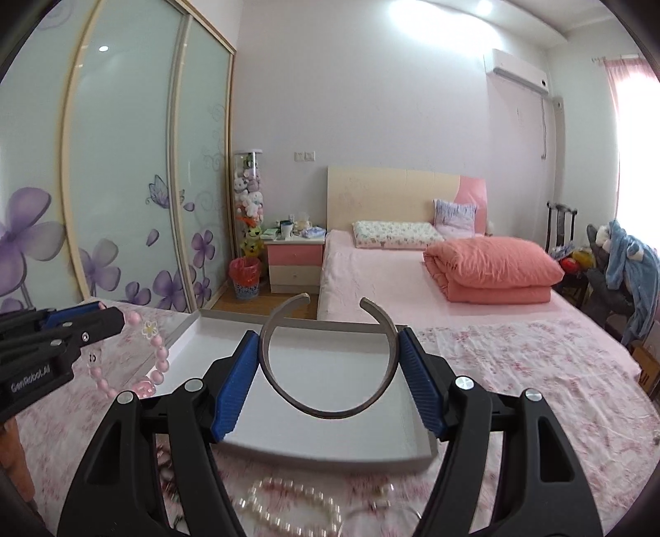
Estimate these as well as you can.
Prompt: How far from the camera would you say pixel (300, 196) is?
[A] 2.18 m
[B] 1.24 m
[C] 3.81 m
Response: A

Prompt: How far from the camera would you say pixel (479, 394) is?
[A] 0.14 m
[B] 0.07 m
Response: B

Prompt: How far from the camera would you say pixel (340, 232) is?
[A] 4.52 m
[B] 2.11 m
Response: B

Prompt: How far from the camera would you say pixel (333, 474) is?
[A] 0.10 m
[B] 0.17 m
Response: B

